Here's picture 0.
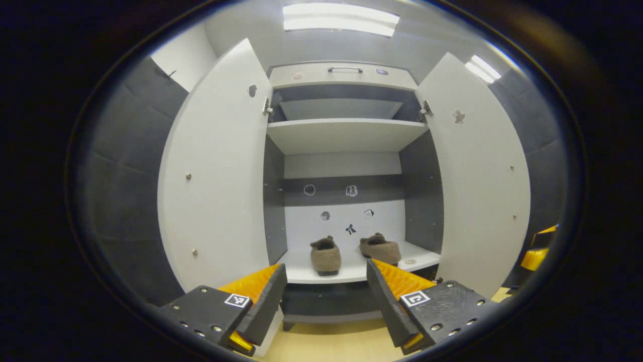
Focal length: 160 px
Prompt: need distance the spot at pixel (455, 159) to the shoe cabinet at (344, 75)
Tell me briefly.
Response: About 43.7 centimetres.

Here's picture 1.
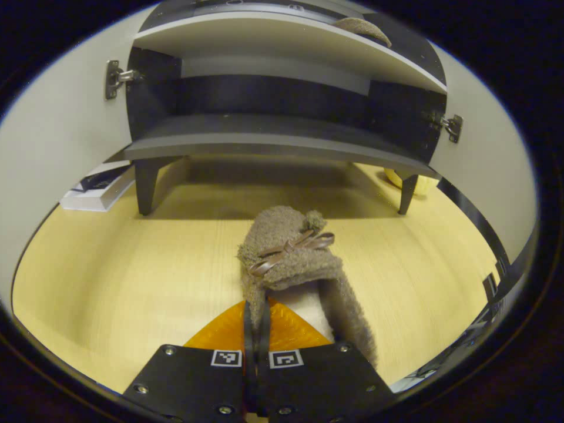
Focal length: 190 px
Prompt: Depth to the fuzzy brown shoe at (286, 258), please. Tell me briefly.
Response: Approximately 12.6 centimetres.

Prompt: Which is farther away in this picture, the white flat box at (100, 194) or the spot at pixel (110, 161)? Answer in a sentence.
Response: The white flat box at (100, 194) is further.

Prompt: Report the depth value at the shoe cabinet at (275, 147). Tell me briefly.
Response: Depth: 17.4 centimetres.

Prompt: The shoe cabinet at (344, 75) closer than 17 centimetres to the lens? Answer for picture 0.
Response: No

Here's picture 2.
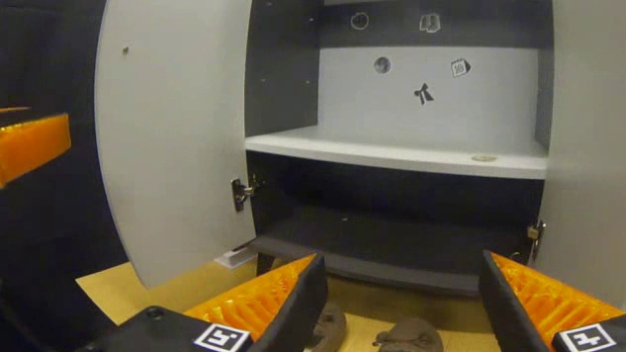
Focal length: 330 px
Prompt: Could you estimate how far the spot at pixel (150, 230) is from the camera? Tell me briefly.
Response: Somewhere near 38.6 centimetres.

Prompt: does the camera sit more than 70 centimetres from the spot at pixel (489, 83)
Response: No

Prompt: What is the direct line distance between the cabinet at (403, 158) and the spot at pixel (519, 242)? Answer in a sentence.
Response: That's roughly 29.9 centimetres.

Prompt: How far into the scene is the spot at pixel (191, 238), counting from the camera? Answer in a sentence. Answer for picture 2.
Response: It's roughly 44.8 centimetres from the lens.

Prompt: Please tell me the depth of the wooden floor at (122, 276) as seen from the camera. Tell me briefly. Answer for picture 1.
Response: Approximately 13.3 centimetres.

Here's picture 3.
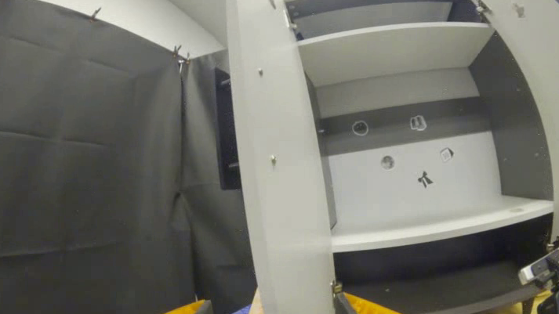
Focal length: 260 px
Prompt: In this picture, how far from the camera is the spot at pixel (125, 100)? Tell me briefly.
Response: Looks like 95.9 centimetres.

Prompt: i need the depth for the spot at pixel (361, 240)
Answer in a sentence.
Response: The camera is 39.9 centimetres from the spot at pixel (361, 240).

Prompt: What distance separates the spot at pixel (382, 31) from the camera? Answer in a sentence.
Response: It's about 44.9 centimetres away.

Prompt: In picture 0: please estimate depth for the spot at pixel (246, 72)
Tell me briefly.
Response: Somewhere near 23.3 centimetres.

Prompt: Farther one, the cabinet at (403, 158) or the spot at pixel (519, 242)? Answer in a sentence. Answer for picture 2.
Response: That would be the spot at pixel (519, 242).

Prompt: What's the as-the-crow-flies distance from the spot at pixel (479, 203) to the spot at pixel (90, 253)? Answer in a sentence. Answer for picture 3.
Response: That's roughly 127.3 centimetres.

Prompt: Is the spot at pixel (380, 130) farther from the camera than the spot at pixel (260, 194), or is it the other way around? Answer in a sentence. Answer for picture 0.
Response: The spot at pixel (380, 130) lies farther out.

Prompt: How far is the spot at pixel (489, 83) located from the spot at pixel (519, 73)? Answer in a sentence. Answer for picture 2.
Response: I'd say 7.2 centimetres.

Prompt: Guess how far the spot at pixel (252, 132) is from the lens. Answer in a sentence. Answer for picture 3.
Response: I'd say 19.1 centimetres.

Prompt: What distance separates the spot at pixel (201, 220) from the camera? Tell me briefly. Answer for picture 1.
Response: About 23.0 centimetres.

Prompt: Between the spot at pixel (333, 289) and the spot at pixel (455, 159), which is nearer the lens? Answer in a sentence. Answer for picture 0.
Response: The spot at pixel (455, 159) is closer.

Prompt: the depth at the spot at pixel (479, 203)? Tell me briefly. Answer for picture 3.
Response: 54.1 centimetres, roughly.

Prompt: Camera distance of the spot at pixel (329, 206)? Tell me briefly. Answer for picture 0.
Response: Looks like 63.0 centimetres.

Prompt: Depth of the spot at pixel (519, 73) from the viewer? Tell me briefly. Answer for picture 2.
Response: Somewhere near 51.1 centimetres.

